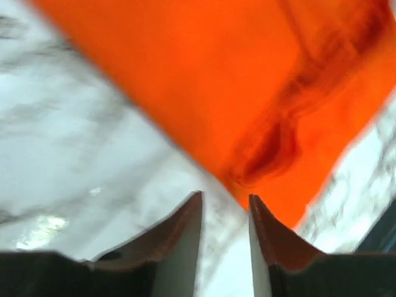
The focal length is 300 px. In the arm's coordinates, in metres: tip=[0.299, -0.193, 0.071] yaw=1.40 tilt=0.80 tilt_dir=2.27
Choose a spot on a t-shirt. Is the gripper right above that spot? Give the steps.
T-shirt: pixel (221, 77)
Going straight down, the gripper lands at: (181, 171)
Gap right in the image ~ 0.027 m
Gap up in the image ~ 0.059 m
Image right, in the arm's axes = (cos(yaw), sin(yaw)) = (cos(1.40), sin(1.40)) = (0.170, 0.985)
Image up, in the arm's axes = (-sin(yaw), cos(yaw)) = (-0.985, 0.170)
Move = gap right * image right + gap up * image up = 0.027 * (0.170, 0.985) + 0.059 * (-0.985, 0.170) = (-0.054, 0.037) m
Goal = tip + move = (0.299, -0.193) + (-0.054, 0.037) = (0.245, -0.156) m
Distance to move = sqrt((-0.054)**2 + 0.037**2) = 0.065 m
Lined up (within 0.02 m)? 0.065 >= 0.02, so no
